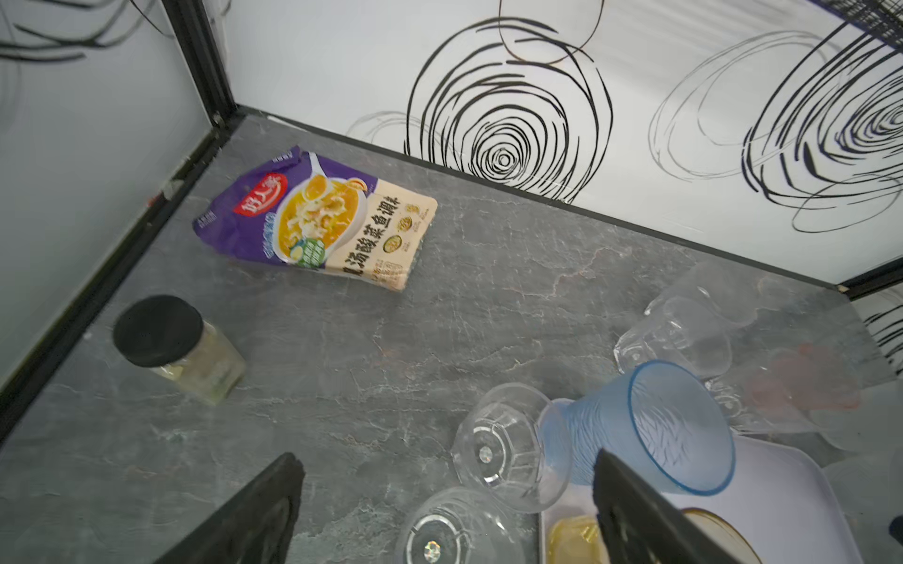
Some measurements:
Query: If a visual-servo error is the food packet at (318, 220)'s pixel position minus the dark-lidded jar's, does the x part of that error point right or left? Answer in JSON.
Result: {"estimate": "right"}
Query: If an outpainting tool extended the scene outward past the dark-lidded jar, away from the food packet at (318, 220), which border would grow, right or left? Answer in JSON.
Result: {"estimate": "left"}
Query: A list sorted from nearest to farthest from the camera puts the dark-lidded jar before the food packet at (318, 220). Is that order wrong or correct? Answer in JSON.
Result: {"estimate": "correct"}
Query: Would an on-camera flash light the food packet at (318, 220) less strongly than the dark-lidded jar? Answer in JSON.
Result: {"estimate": "yes"}
